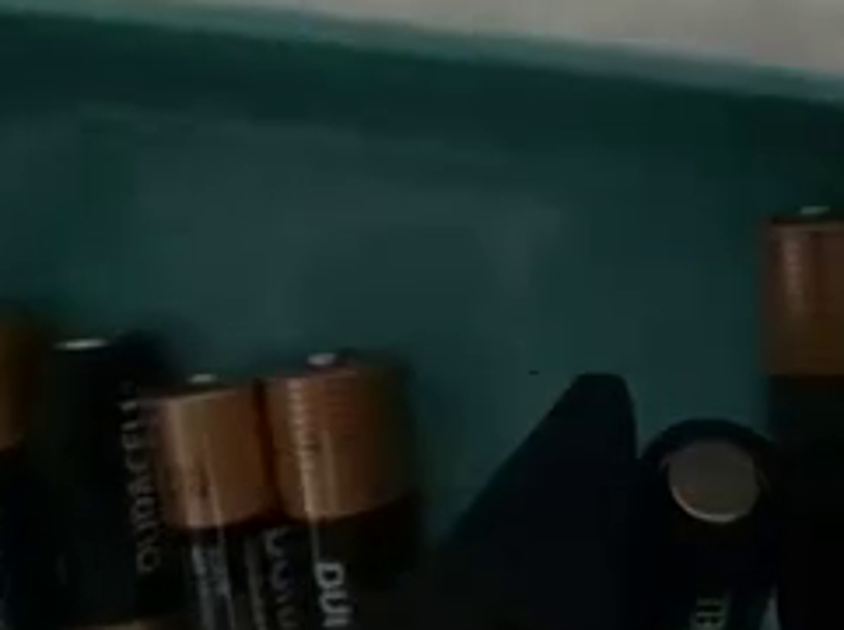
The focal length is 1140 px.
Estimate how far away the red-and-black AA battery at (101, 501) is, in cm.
13.7
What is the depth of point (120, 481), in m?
0.136
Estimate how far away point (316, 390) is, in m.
0.130
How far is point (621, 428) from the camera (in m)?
0.091
